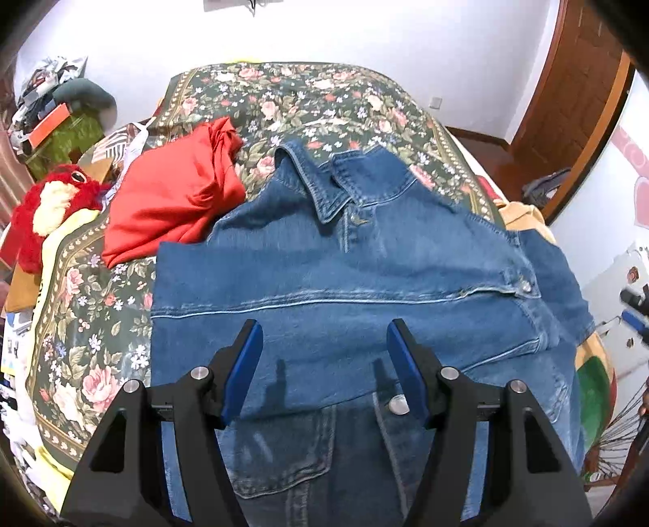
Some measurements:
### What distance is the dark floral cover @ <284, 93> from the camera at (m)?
0.510 m

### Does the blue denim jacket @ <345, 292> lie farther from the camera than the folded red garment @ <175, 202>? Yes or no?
no

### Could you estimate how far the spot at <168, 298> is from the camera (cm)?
22.6 cm

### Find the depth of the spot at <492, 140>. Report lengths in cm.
164.7 cm

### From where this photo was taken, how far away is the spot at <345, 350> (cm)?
18.3 cm

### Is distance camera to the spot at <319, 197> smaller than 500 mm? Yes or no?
yes

